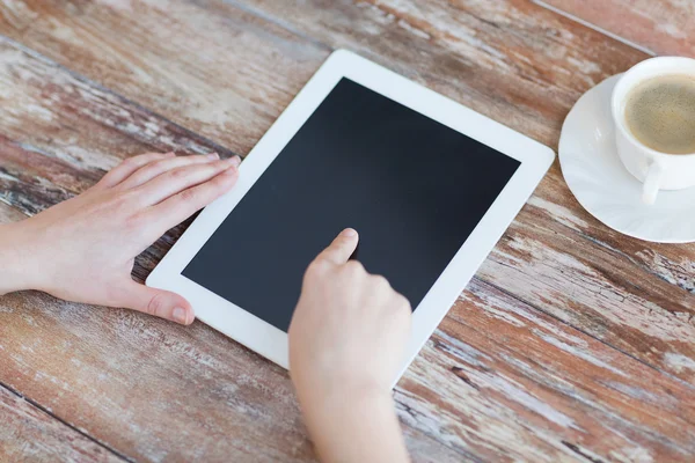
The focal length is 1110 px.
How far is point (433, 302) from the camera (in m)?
0.77
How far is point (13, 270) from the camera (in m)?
0.77
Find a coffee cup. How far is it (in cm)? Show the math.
Location: (657, 124)
Opposite edges: (655, 58), (655, 200)
Size in pixels = 200 - 58 = 142 px
Physical size ≈ 9.8 cm
Distance from the camera = focal length · physical size / size in pixels = 1110 · 9.8 / 142 = 76.6 cm
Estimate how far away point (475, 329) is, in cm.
76.6
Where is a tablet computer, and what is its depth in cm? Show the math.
Location: (363, 186)
Opposite edges: (147, 284), (519, 134)
Size in pixels = √((519 - 147)² + (284 - 134)²) = 401 px
Physical size ≈ 29.0 cm
Distance from the camera = focal length · physical size / size in pixels = 1110 · 29.0 / 401 = 80.3 cm
